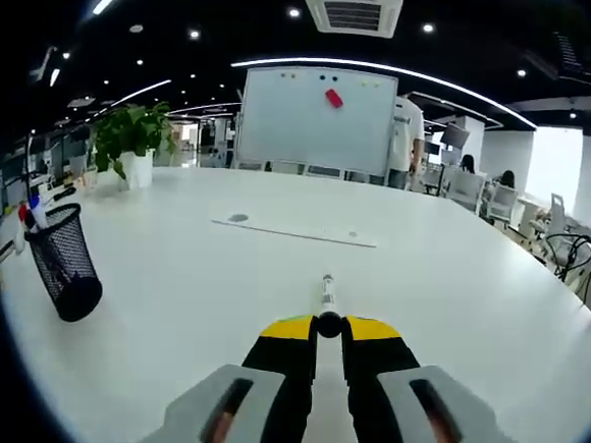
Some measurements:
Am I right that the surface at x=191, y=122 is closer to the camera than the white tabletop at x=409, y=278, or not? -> No.
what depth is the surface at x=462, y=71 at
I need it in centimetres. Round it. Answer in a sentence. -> The surface at x=462, y=71 is at a depth of 222 cm.
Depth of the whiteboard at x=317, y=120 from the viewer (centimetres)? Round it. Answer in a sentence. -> In this image, the depth of the whiteboard at x=317, y=120 is roughly 111 cm.
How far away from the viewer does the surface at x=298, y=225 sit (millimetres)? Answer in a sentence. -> The z-distance from the camera to the surface at x=298, y=225 is 392 mm.
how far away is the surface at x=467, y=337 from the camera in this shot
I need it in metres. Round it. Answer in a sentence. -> The surface at x=467, y=337 is at a depth of 0.14 m.
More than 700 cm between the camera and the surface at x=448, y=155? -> No.
